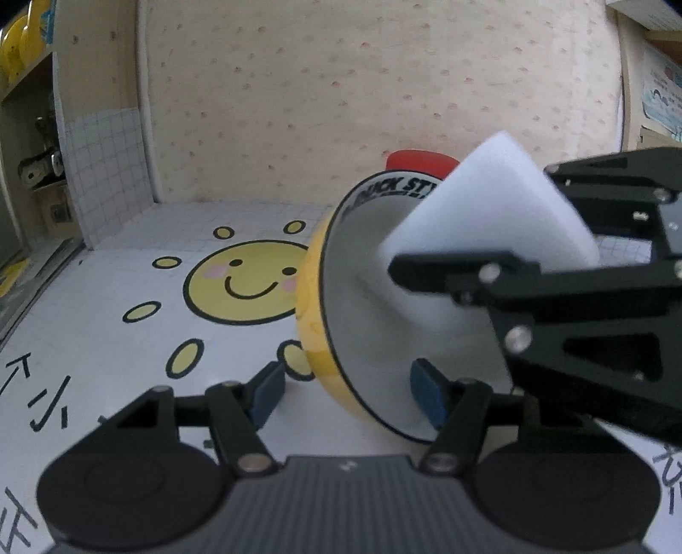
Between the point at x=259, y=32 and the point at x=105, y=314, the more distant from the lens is the point at x=259, y=32.
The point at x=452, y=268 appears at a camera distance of 9.9 centimeters.
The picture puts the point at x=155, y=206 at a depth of 39.3 centimeters.
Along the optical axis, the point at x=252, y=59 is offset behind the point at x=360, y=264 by 13.3 centimeters.
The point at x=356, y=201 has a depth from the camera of 13.3 centimeters.
